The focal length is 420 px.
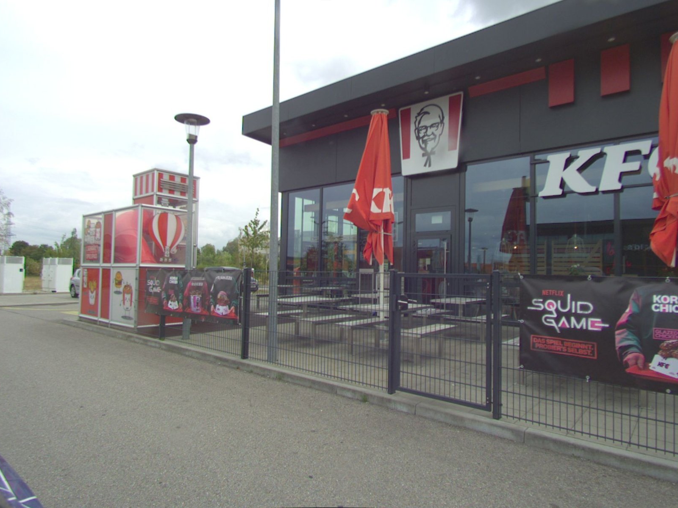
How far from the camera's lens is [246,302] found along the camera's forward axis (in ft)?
19.9

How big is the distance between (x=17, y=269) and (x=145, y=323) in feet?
78.9

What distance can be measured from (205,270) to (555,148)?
8099 millimetres

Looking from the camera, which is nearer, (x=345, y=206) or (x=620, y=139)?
(x=345, y=206)

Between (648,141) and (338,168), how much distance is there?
8.06 meters

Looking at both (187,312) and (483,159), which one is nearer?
(187,312)

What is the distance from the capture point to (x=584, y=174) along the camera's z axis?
31.5ft

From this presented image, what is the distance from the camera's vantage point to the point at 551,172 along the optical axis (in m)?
9.63

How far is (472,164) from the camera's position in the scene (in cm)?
1105

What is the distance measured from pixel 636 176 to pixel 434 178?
4.52 metres

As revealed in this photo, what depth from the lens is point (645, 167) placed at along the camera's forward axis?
29.1ft

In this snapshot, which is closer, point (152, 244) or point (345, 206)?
point (345, 206)

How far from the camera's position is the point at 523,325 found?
10.00 m

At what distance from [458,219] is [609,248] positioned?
3410 mm

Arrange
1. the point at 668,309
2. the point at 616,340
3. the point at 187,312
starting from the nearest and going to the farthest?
the point at 668,309
the point at 187,312
the point at 616,340

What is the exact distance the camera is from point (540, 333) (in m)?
9.24

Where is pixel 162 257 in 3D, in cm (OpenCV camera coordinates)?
(-426, 7, 1010)

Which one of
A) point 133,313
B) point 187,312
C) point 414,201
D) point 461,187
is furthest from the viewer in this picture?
point 414,201

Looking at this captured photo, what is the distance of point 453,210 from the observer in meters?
11.2

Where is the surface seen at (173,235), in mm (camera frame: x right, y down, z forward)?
(-3532, -395, 8954)

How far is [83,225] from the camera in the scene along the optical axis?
10.3 m

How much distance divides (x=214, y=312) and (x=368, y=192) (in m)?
3.43

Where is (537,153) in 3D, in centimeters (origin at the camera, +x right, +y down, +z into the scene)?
(463, -229, 1000)
